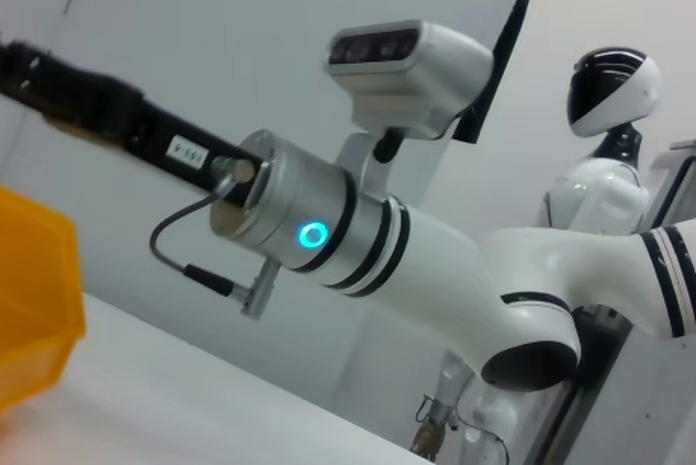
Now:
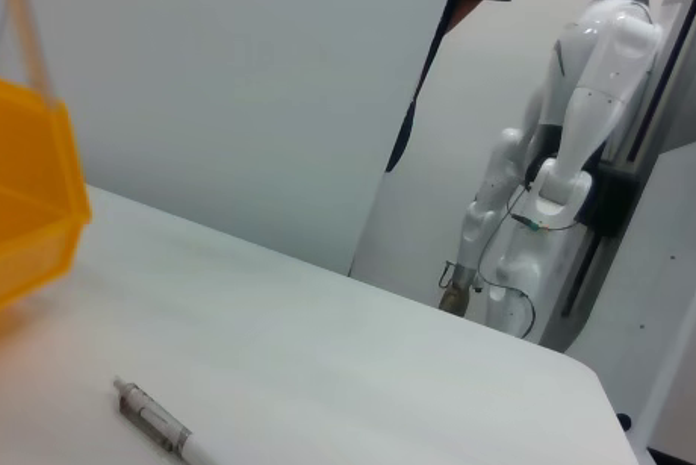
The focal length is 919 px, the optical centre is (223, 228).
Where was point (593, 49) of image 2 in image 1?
[581, 205]
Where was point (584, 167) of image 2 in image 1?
[566, 317]
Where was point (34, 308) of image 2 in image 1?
[17, 417]
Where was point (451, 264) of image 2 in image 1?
[429, 398]
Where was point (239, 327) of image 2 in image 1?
[216, 455]
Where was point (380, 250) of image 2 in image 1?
[359, 377]
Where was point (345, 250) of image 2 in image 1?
[327, 380]
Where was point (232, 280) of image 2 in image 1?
[213, 404]
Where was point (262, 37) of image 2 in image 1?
hidden
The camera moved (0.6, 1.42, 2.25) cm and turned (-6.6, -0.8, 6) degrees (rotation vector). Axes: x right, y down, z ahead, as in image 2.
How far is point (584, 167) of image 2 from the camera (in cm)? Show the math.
In image 1: (566, 317)
Lens distortion: small
Without the rotation = (566, 317) rotated by (6.6, 0.8, -6) degrees = (582, 174)
Disparity in y = 174 - 167 = 7 px, too small to triangulate
Estimated depth ≈ 191.3 cm
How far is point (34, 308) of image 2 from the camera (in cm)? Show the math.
In image 1: (17, 417)
Lens distortion: small
Without the rotation = (17, 417) rotated by (6.6, 0.8, -6) degrees = (49, 328)
Disparity in y = 328 - 308 = 20 px
Pixels from centre = 328 - 228 = 100 px
Depth = (focal length * move down - pixels from centre * move ahead) / disparity = (919 * 1.42 - 100 * 2.25) / 20 = (1304.98 - 225) / 20 = 1079.98 / 20 = 54.0 cm
